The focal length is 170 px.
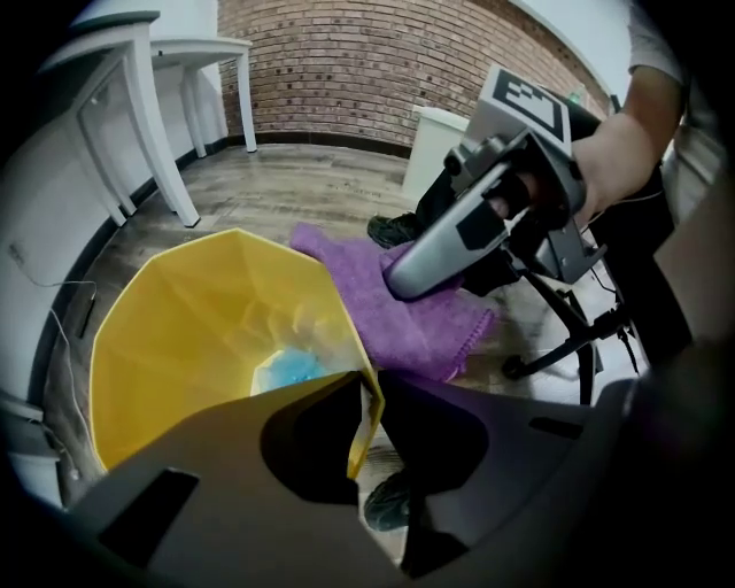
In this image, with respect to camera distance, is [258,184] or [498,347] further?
[258,184]

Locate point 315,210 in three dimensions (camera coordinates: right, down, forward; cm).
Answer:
(-19.5, -29.8, 60.5)

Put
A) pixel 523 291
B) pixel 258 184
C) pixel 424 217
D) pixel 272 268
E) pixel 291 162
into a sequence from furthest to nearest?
pixel 291 162, pixel 258 184, pixel 523 291, pixel 424 217, pixel 272 268

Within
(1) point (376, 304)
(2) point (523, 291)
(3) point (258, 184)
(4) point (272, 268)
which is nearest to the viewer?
(1) point (376, 304)

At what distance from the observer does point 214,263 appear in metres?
0.125

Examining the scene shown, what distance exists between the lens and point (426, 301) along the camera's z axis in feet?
0.340

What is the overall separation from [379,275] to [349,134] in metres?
1.446

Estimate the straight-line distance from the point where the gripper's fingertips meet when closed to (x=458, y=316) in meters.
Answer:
0.062

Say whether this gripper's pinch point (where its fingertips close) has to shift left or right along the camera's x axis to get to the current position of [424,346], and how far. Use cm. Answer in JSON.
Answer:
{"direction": "right", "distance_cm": 2.6}

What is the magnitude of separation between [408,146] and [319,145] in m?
0.667

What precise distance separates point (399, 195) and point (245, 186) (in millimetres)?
745

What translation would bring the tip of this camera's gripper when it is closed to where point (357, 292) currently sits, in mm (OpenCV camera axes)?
(-14, -52, 1)

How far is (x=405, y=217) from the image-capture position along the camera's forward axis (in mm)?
481

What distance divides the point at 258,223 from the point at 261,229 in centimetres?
3.7

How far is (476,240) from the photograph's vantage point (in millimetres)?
82

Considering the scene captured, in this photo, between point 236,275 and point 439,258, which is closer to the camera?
point 439,258

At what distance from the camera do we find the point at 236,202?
1.898 feet

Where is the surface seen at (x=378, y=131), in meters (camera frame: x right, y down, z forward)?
(0.081, -1.137, 0.985)

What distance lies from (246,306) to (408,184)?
0.861m

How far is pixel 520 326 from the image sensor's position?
482 millimetres

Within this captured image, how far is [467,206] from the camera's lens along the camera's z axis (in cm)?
7.8

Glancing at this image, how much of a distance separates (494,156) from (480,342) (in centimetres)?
48.4

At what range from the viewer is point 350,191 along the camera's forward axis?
723mm

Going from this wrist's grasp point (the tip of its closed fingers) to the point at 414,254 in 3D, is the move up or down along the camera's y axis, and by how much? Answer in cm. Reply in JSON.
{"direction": "up", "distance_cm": 7.3}

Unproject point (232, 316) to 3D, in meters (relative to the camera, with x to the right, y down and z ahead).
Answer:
(-0.141, 0.028, 0.154)

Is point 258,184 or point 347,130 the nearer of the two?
point 258,184

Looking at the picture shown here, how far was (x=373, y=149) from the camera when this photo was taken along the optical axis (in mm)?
1093
